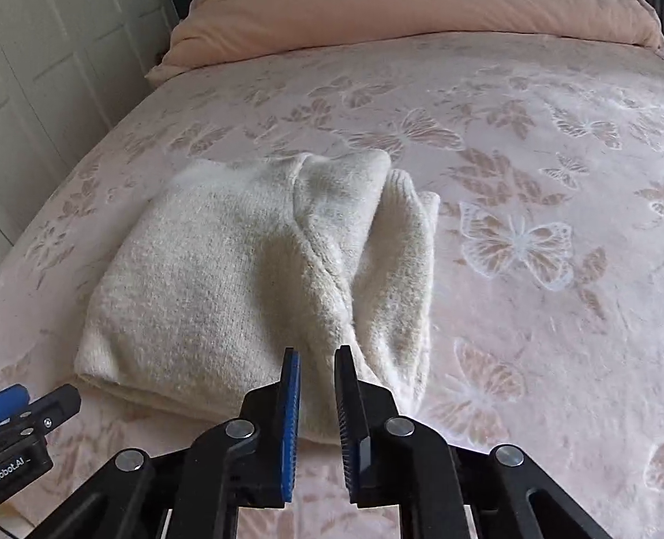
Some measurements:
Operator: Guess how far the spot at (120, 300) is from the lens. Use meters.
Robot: 0.221 m
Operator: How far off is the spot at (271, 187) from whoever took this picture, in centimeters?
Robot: 28.6 cm
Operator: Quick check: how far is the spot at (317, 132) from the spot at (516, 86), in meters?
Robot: 0.363 m
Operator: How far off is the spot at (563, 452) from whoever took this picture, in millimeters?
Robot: 166 mm
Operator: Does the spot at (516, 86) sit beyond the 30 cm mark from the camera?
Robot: Yes
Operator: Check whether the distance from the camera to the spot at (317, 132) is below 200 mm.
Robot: No
